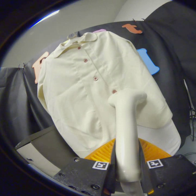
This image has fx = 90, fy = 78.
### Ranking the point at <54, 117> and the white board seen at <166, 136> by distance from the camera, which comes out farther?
the point at <54, 117>

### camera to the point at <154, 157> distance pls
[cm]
6.4 cm

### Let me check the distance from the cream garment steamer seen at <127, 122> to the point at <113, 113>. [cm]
14.3 cm

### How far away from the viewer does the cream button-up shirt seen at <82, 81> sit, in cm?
30.9 cm

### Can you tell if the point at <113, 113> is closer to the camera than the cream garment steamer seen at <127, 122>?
nope

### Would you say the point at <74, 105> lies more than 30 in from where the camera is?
nope

